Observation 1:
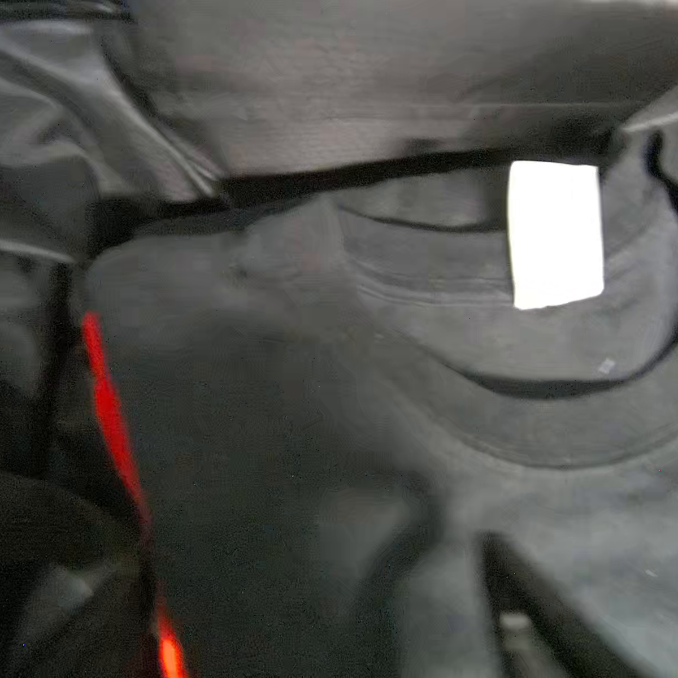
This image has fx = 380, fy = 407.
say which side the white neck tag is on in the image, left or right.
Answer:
Right.
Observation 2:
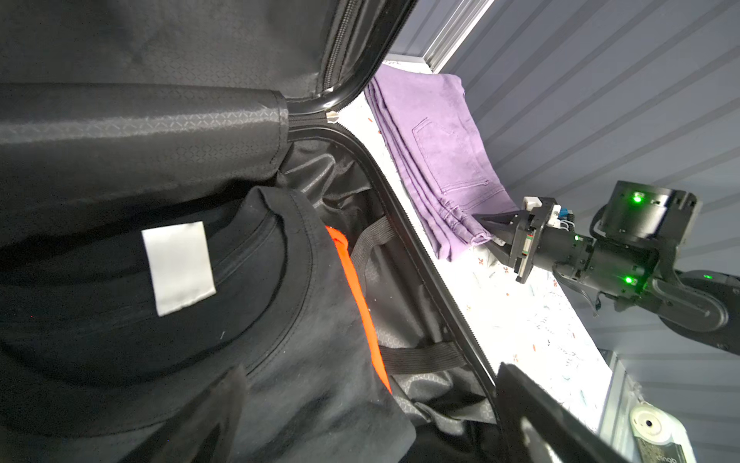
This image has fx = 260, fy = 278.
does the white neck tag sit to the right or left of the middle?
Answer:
Left.
